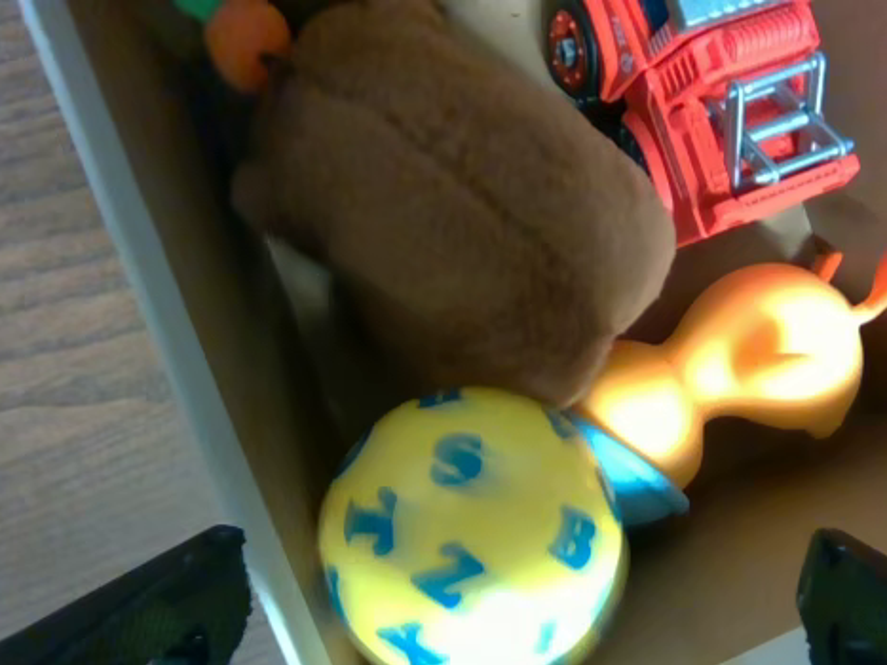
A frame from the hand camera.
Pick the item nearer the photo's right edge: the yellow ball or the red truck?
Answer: the red truck
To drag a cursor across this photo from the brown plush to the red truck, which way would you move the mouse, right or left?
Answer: right
